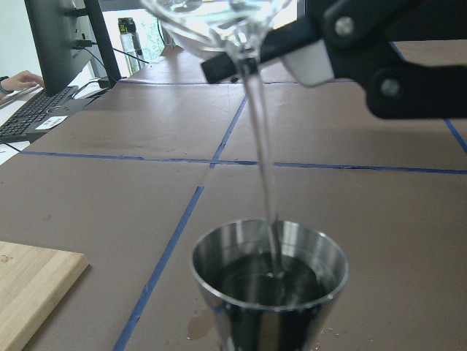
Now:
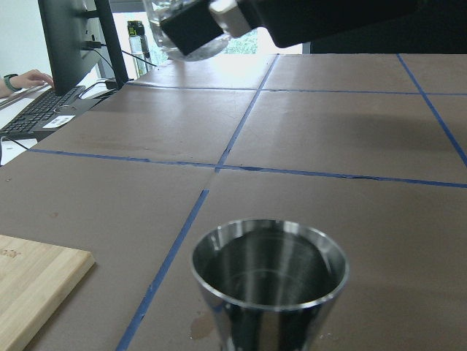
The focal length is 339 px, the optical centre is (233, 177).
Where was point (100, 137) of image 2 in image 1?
[93, 136]
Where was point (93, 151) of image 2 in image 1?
[86, 151]
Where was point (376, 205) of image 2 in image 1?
[375, 196]
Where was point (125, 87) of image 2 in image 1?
[118, 85]
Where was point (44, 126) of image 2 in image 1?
[37, 127]
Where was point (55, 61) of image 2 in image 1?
[44, 62]
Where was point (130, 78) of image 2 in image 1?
[122, 76]
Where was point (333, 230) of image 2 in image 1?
[332, 223]
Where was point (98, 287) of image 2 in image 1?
[93, 289]
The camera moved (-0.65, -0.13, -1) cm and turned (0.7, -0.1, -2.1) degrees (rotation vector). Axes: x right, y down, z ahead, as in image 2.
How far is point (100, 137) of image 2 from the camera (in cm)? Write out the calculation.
Same point in image 1: (93, 136)
Lens distortion: small
Without the rotation = (93, 136) rotated by (-0.7, 0.1, 2.1) degrees = (95, 135)
Shift in x = 95 - 100 = -5 px, too small to triangulate
Estimated depth ≈ 71.0 cm
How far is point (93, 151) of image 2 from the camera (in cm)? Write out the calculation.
Same point in image 1: (86, 151)
Lens distortion: small
Without the rotation = (86, 151) rotated by (-0.7, 0.1, 2.1) degrees = (88, 150)
Shift in x = 88 - 93 = -5 px, too small to triangulate
Estimated depth ≈ 65.4 cm
